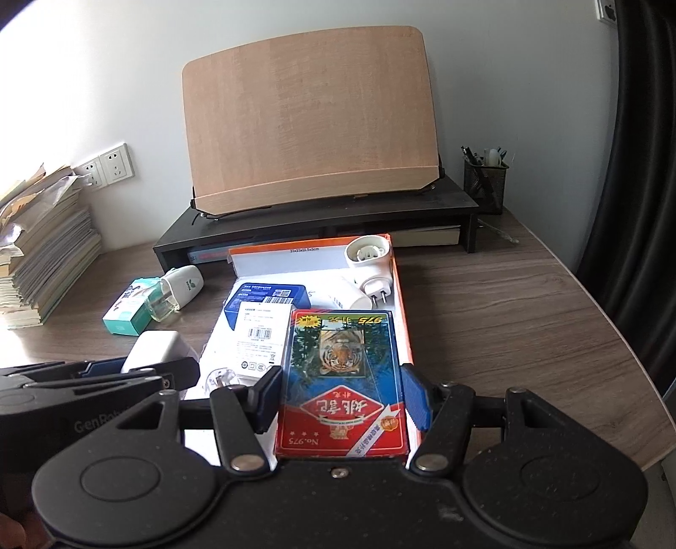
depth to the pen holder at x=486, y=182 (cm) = 51.7
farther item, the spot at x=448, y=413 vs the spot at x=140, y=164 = spot at x=140, y=164
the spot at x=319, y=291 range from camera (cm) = 41.5
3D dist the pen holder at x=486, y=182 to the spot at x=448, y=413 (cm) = 56.1
